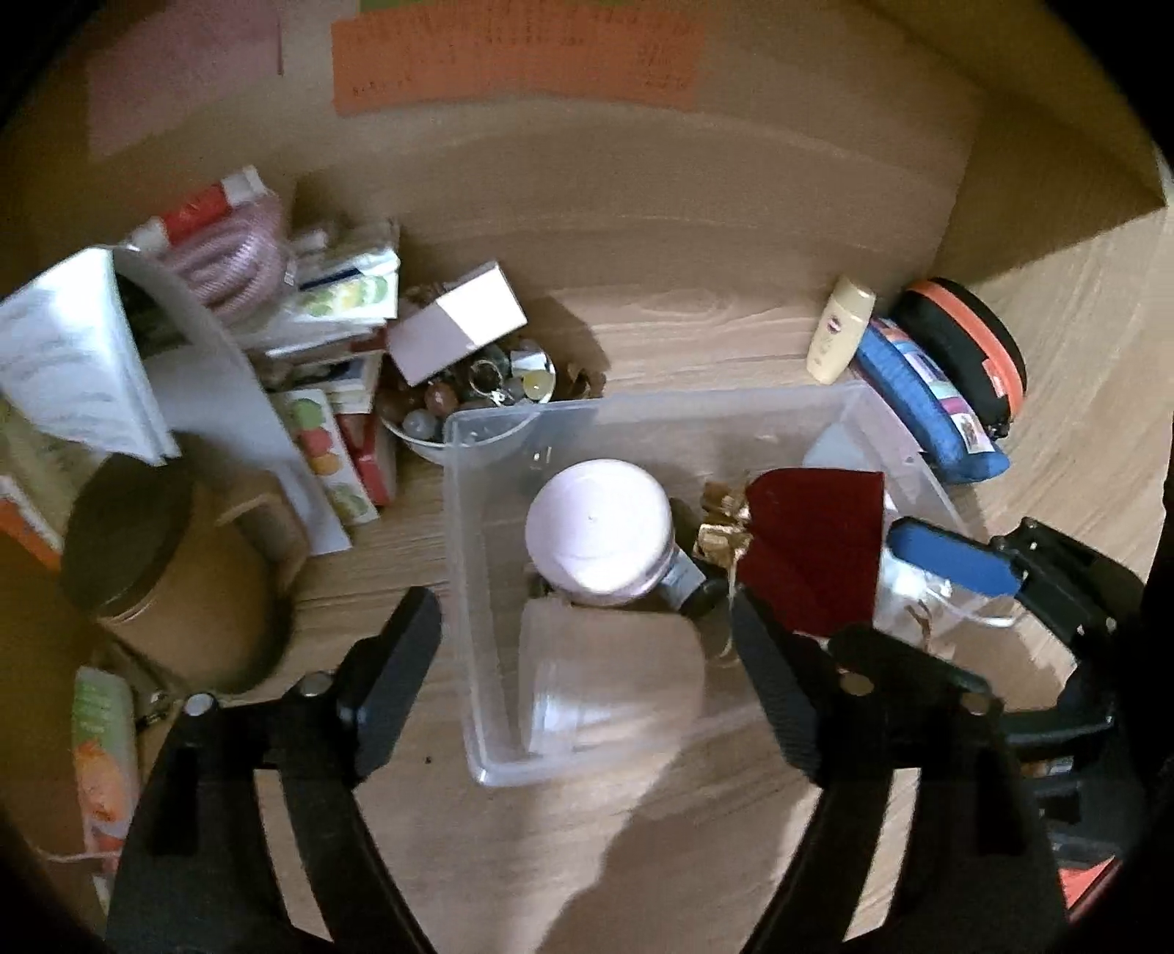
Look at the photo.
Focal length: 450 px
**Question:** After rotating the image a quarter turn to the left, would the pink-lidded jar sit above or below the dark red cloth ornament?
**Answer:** below

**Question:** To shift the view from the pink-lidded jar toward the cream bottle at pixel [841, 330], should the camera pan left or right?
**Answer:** right

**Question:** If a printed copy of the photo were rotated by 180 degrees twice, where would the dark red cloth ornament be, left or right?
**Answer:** right

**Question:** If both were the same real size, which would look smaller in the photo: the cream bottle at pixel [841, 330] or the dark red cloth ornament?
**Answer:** the cream bottle

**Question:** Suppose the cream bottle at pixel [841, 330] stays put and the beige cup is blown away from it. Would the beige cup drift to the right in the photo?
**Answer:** no

